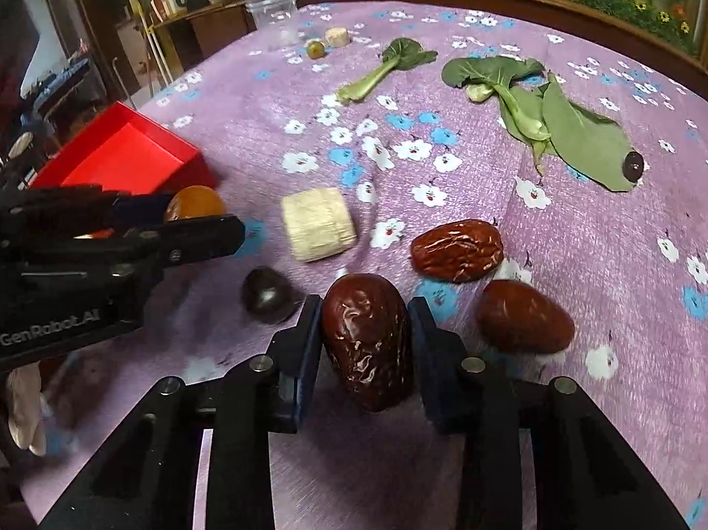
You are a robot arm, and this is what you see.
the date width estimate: 3.0 cm
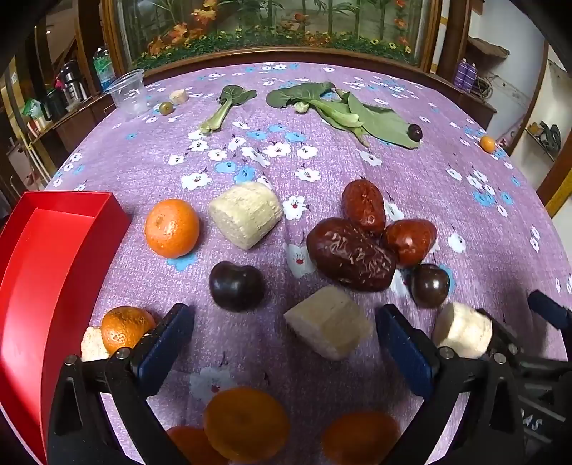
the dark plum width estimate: 2.9 cm
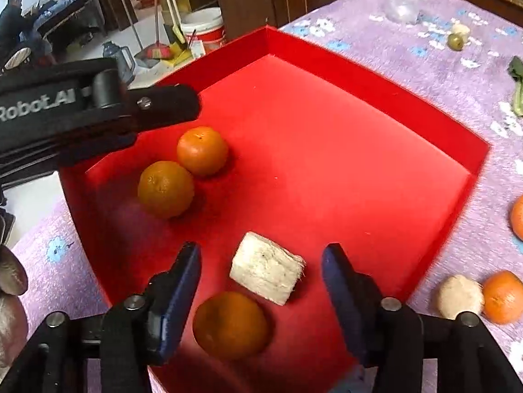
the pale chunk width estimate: 3.3 cm
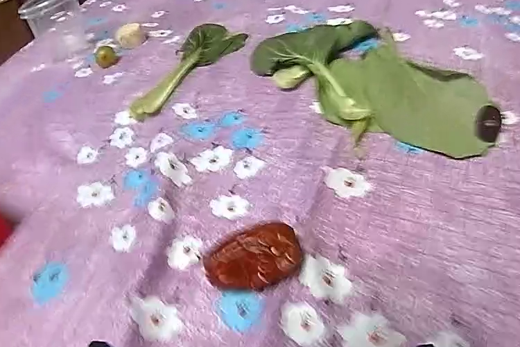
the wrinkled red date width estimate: 2.9 cm
